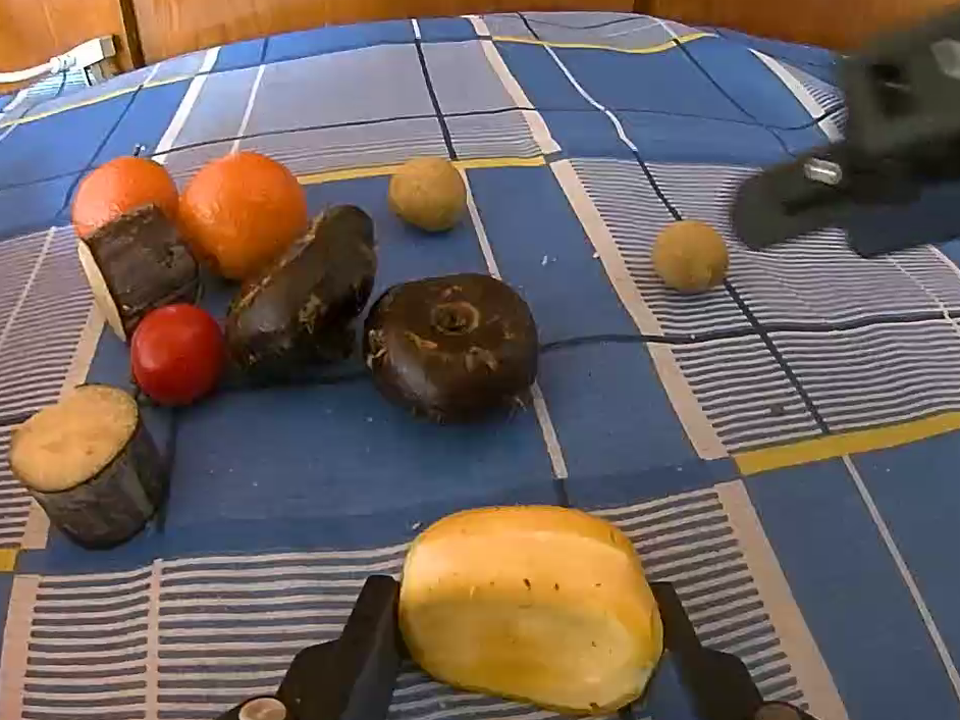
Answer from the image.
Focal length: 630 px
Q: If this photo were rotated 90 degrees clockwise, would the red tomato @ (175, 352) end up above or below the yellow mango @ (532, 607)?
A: above
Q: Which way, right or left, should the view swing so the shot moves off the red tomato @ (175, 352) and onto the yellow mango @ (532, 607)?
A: right
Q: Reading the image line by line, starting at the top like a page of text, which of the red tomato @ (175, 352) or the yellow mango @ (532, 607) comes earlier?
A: the red tomato
